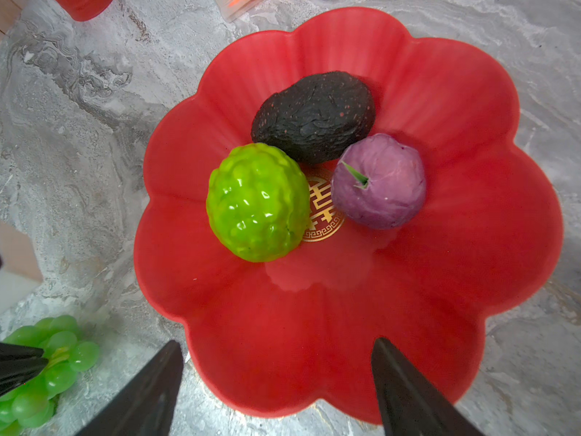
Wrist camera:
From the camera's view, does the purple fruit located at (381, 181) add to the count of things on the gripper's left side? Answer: no
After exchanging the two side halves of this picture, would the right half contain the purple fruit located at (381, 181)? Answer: no
